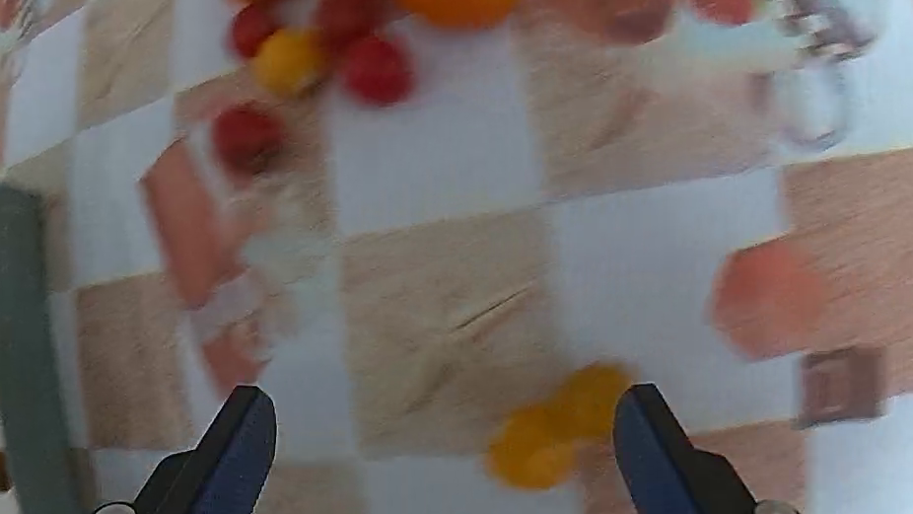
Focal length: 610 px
1. the depth at the red tomato seen at column 378, row 73? [mm]
165
2. Jaw opening for the red tomato seen at column 378, row 73? [mm]
20
